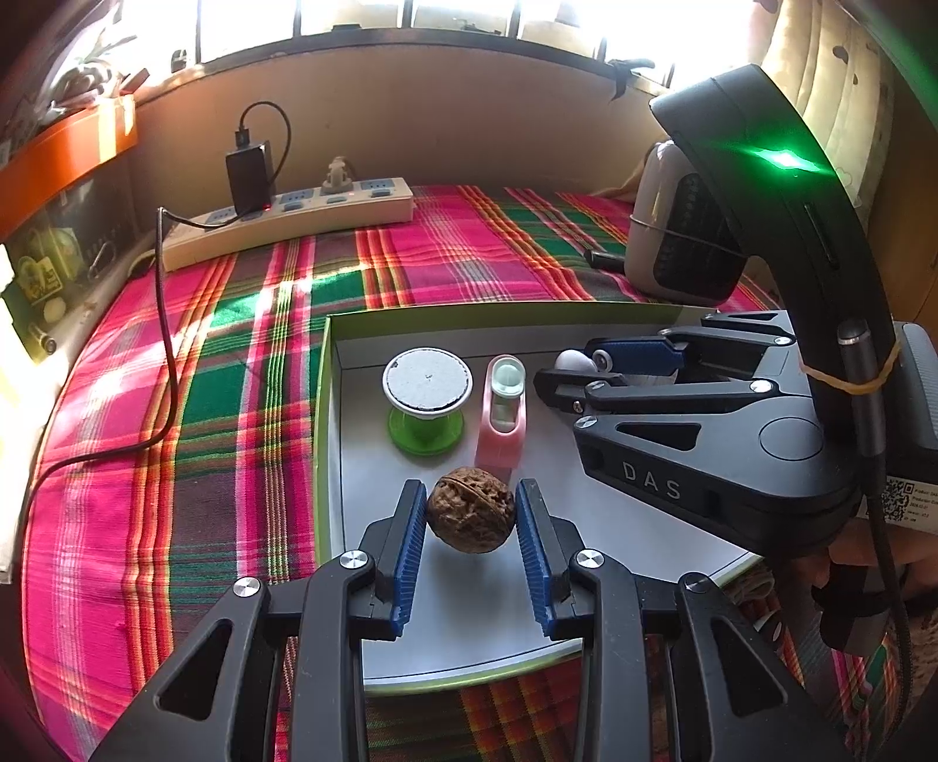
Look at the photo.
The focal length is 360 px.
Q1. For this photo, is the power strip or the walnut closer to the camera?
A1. The walnut, I think.

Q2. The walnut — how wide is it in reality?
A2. Roughly 2.9 cm.

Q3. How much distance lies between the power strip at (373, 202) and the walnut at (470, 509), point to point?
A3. Estimated: 28.3 cm.

